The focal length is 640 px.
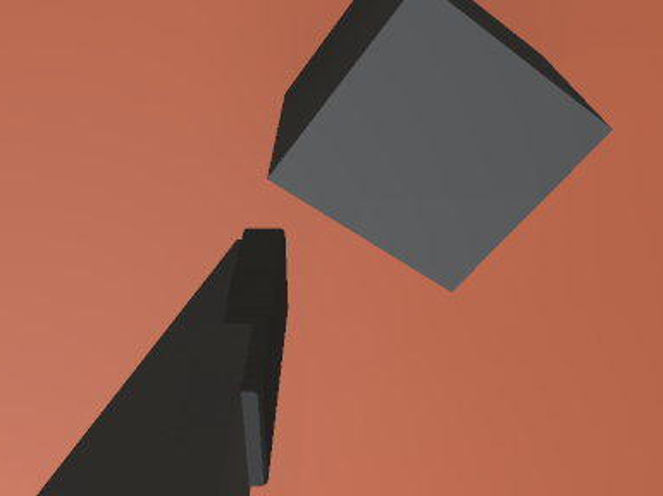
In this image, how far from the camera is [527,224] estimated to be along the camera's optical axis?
23.0 centimetres

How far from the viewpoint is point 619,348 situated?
0.263 meters

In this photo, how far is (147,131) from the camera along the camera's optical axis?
0.692 ft

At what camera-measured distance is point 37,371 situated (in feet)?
0.888

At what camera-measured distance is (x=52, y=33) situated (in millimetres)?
193

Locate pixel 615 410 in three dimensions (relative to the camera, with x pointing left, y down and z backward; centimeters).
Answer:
(-12.2, 6.8, -28.2)

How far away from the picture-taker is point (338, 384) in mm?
274

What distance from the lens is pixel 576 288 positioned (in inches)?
9.68

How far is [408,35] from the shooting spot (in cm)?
13.4
